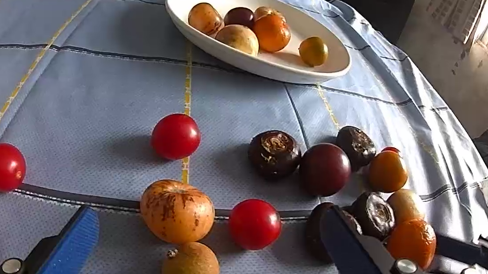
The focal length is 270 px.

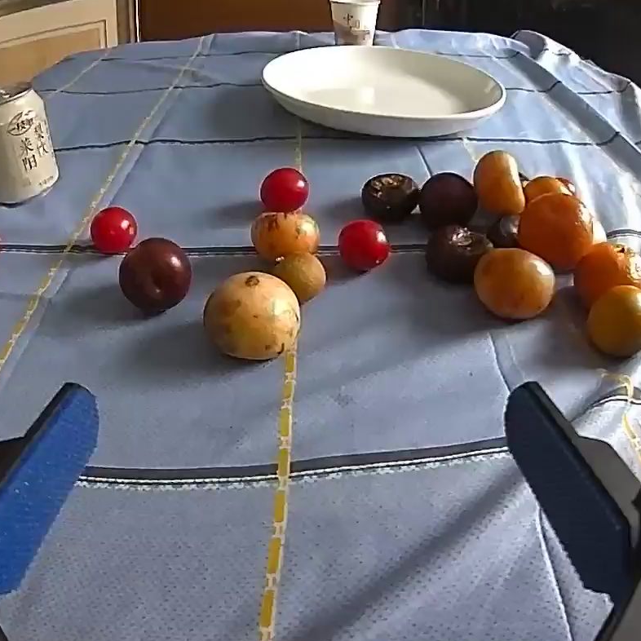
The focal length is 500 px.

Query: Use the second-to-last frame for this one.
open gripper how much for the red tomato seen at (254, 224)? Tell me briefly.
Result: 30 mm
